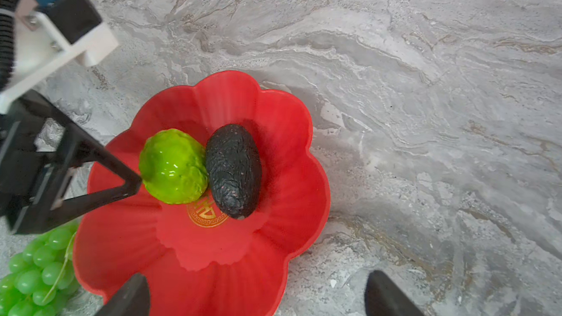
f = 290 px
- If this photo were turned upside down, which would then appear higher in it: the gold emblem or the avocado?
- the gold emblem
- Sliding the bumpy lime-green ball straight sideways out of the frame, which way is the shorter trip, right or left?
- left
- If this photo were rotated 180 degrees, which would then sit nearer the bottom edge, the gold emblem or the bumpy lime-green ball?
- the bumpy lime-green ball
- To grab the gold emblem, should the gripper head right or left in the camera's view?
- left
